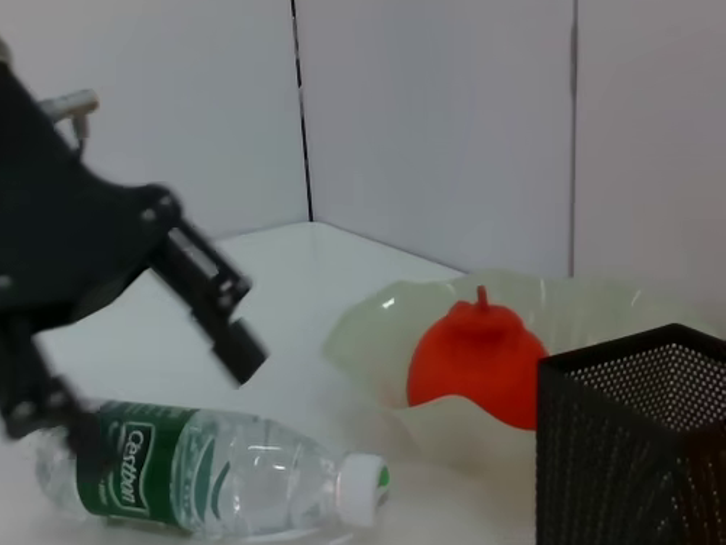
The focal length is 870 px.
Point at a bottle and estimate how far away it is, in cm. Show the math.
Location: (212, 476)
Opposite edges: (37, 449), (382, 498)
Apparent span = sqrt((382 - 37)**2 + (498 - 449)**2) = 348 px
Actual span ~ 17.8 cm
Depth = focal length * actual span / apparent span = 870 * 17.8 / 348 = 44.5 cm
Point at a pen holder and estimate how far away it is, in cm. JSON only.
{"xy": [631, 441], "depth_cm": 29.9}
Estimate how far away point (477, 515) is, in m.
0.438
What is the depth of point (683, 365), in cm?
36.2
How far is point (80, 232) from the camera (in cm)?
32.9
